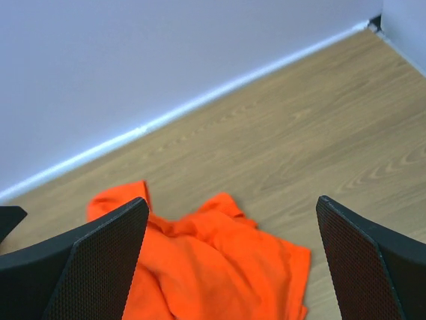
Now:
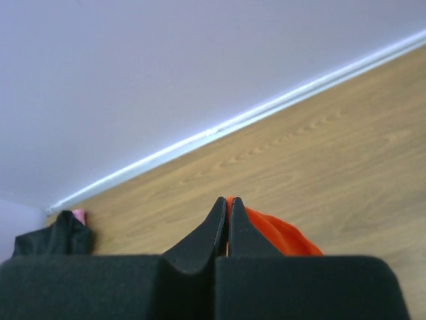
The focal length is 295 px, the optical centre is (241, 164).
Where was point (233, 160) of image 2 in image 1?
[160, 149]
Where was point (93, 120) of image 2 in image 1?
[11, 107]
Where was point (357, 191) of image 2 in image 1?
[272, 157]
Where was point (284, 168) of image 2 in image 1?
[208, 149]
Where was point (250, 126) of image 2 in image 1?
[178, 120]
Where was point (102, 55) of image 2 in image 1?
[32, 32]
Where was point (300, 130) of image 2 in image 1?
[223, 118]
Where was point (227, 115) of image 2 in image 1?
[156, 113]
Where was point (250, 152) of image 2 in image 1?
[177, 141]
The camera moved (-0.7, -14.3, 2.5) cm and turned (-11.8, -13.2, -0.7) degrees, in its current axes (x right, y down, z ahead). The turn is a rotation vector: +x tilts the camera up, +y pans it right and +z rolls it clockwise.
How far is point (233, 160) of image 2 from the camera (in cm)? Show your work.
In image 1: (160, 149)
Lens distortion: small
With the camera's turn undone = (160, 149) rotated by (11.8, 13.2, 0.7) degrees = (229, 87)
Disparity in y = 87 − 160 = -73 px
Pixels from centre = 87 − 164 = -77 px
Depth = (focal length × move down − pixels from centre × move ahead) / disparity = (295 × (-14.3) − (-77) × 2.5) / (-73) = (-4218.5 − (-192.5)) / (-73) = -4026 / (-73) = 55.2 cm
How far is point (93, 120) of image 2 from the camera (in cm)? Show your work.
In image 1: (11, 107)
Lens distortion: small
With the camera's turn undone = (11, 107) rotated by (11.8, 13.2, 0.7) degrees = (97, 51)
Disparity in y = 51 − 120 = -69 px
Pixels from centre = 51 − 164 = -113 px
Depth = (focal length × move down − pixels from centre × move ahead) / disparity = (295 × (-14.3) − (-113) × 2.5) / (-69) = (-4218.5 − (-282.5)) / (-69) = -3936 / (-69) = 57.0 cm
